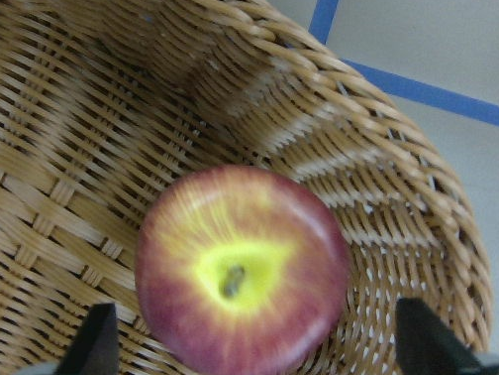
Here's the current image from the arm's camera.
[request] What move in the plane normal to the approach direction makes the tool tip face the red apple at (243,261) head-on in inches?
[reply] To point right at the red apple at (243,261), I need to shift 0.1 inches left and 0.6 inches up.
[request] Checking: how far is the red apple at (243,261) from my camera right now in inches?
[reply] The distance between the lens and the red apple at (243,261) is 6.5 inches.
